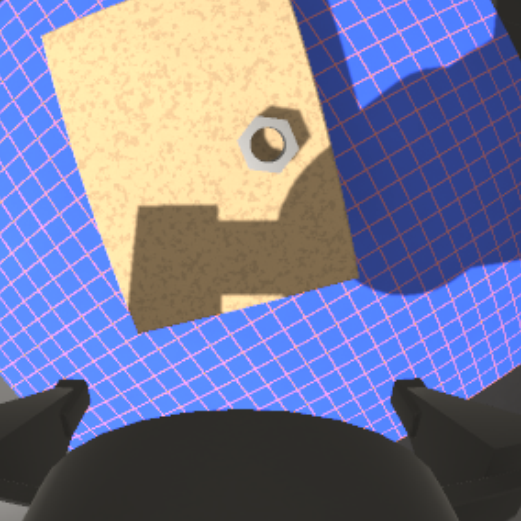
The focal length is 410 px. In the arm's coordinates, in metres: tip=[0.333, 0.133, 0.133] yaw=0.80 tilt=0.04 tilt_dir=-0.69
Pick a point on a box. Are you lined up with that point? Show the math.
Box: at (182, 158)
Spot straight below the gripper: (240, 316)
Gap right in the picture: about -0.019 m
Gap up in the picture: about 0.070 m
Picture right, in the arm's axes = (cos(yaw), sin(yaw)) = (cos(0.80), sin(0.80)) = (0.697, 0.717)
Picture up, in the arm's axes = (-sin(yaw), cos(yaw)) = (-0.717, 0.697)
Move = gap right * picture right + gap up * picture up = -0.019 * (0.697, 0.717) + 0.070 * (-0.717, 0.697) = (-0.063, 0.035) m
Target = tip + move = (0.333, 0.133) + (-0.063, 0.035) = (0.270, 0.168) m
Distance to move = sqrt((-0.063)^2 + 0.035^2) = 0.072 m
Lined up (within 0.02 m)? 0.072 >= 0.02, so no
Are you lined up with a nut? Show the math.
Nut: at (288, 144)
Spot straight below the gripper: (240, 316)
Gap right in the picture: about 0.014 m
Gap up in the picture: about 0.075 m
Picture right, in the arm's axes = (cos(yaw), sin(yaw)) = (cos(0.80), sin(0.80)) = (0.697, 0.717)
Picture up, in the arm's axes = (-sin(yaw), cos(yaw)) = (-0.717, 0.697)
Move = gap right * picture right + gap up * picture up = 0.014 * (0.697, 0.717) + 0.075 * (-0.717, 0.697) = (-0.044, 0.062) m
Target = tip + move = (0.333, 0.133) + (-0.044, 0.062) = (0.289, 0.195) m
Distance to move = sqrt((-0.044)^2 + 0.062^2) = 0.076 m
Lined up (within 0.02 m)? 0.076 >= 0.02, so no
